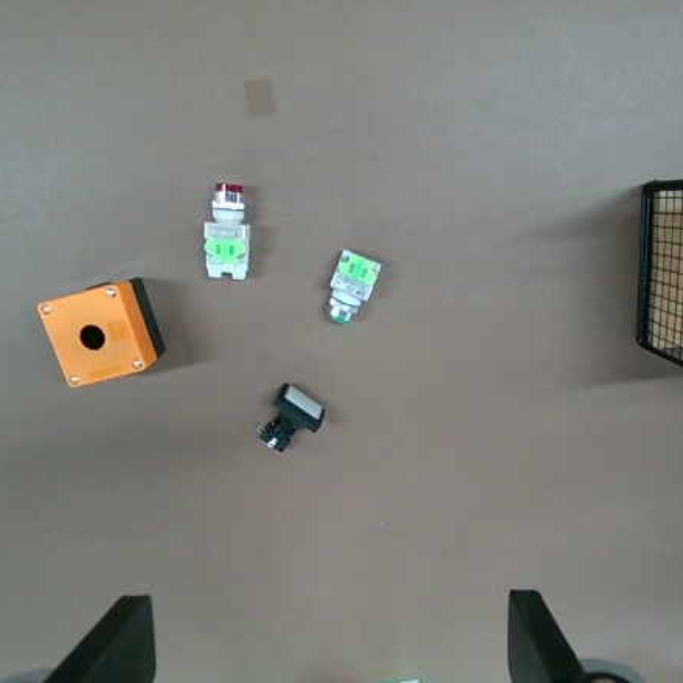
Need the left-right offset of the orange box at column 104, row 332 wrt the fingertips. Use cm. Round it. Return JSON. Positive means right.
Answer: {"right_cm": -22}
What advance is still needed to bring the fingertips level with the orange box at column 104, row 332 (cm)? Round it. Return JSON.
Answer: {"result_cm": 36}
